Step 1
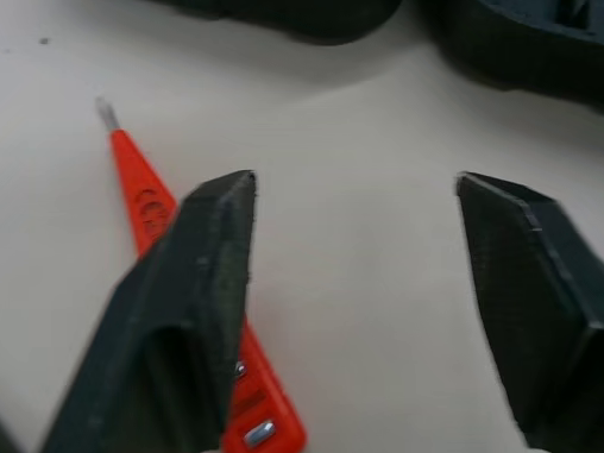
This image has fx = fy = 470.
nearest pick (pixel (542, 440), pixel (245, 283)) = pixel (542, 440)
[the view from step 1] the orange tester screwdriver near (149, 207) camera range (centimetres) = 14.8
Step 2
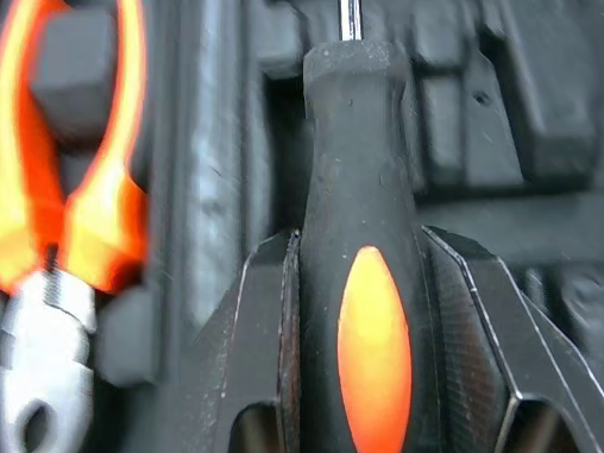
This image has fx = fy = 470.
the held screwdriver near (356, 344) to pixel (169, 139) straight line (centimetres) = 7.0
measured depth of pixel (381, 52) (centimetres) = 9.5
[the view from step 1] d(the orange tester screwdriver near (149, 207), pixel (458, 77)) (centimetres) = 11.4
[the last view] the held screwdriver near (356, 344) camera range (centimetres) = 7.1
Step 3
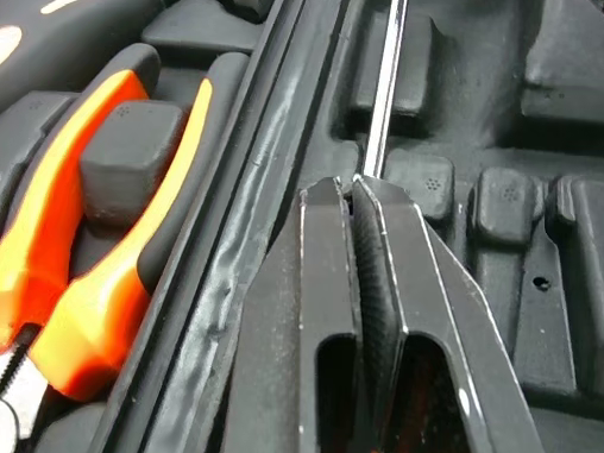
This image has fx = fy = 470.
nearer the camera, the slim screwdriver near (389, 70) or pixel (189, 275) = pixel (189, 275)
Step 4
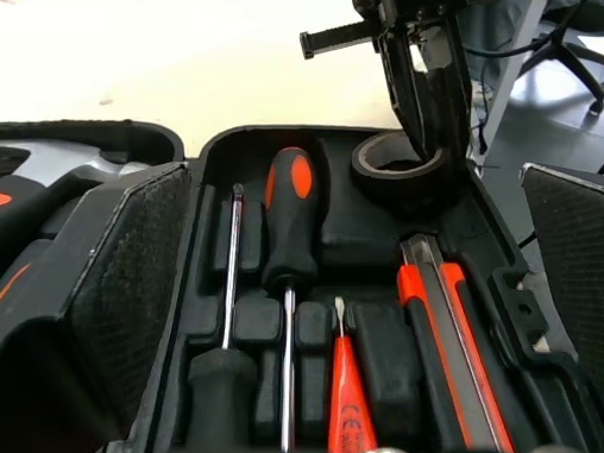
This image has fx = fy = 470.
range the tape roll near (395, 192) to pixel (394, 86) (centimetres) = 6.3
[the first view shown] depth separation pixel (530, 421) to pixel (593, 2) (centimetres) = 8.9
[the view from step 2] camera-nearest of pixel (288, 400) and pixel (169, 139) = pixel (288, 400)
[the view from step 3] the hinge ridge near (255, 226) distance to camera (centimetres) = 10.6
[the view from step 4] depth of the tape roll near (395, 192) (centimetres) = 22.4
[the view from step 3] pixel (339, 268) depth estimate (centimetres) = 6.6
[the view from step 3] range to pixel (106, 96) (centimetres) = 13.6
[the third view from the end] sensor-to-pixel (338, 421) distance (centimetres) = 6.9
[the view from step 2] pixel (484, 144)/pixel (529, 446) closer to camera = pixel (529, 446)
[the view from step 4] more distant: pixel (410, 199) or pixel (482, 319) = pixel (410, 199)
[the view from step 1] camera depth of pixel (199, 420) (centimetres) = 6.9
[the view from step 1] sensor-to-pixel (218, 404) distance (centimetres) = 6.9
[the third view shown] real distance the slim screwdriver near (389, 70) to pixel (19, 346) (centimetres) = 11.4
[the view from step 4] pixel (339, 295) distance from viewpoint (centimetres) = 20.6
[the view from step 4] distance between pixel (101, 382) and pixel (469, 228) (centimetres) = 19.3
